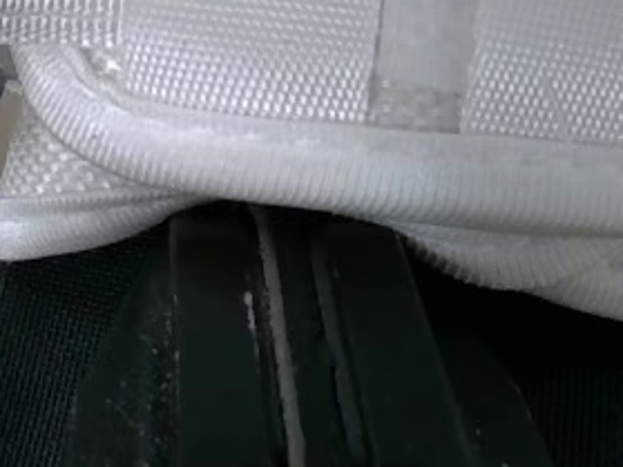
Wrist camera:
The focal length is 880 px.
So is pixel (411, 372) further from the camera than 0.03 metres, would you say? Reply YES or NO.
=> YES.
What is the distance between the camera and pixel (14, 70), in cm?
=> About 7.4 centimetres.
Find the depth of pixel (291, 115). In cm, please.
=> About 7.1 centimetres.
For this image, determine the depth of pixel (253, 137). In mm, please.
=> About 70 millimetres.
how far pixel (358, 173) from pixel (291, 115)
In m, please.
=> About 0.007 metres.
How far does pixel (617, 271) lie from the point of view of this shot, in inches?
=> About 3.3 inches.
